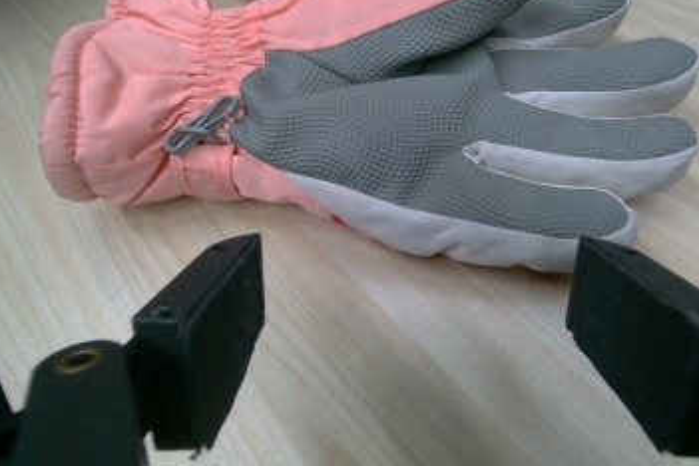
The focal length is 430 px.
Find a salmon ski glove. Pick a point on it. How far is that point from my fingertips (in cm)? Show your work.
Where the fingertips would meet: at (407, 252), depth ≈ 11.2 cm
Salmon ski glove: at (331, 100), depth ≈ 13.1 cm
Forward = object depth - fingertip depth = 13.1 - 11.2 = 1.9 cm
Right of the fingertips ≈ -2.2 cm
Down from the fingertips ≈ -4.5 cm
Distance = sqrt(forward^2 + right^2 + down^2) = sqrt(1.9^2 + (-2.2)^2 + (-4.5)^2) = 5.4 cm
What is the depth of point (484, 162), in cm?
13.4
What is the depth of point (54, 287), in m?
0.16
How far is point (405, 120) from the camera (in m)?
0.13
